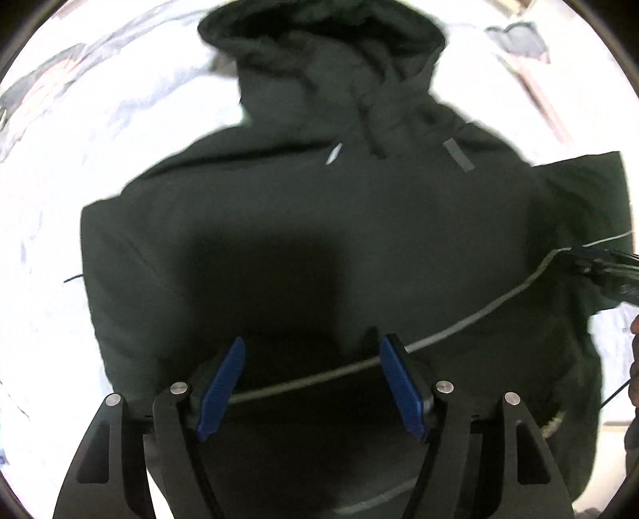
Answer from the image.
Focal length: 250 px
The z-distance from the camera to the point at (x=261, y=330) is 13.7 cm.
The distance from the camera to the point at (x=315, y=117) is 17.5 cm.
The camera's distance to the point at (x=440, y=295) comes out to 15.8 cm.
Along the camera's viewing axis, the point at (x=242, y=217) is 15.0 cm out.
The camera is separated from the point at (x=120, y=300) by 13.5 cm.
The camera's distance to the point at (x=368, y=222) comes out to 16.1 cm.
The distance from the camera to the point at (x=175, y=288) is 14.0 cm.
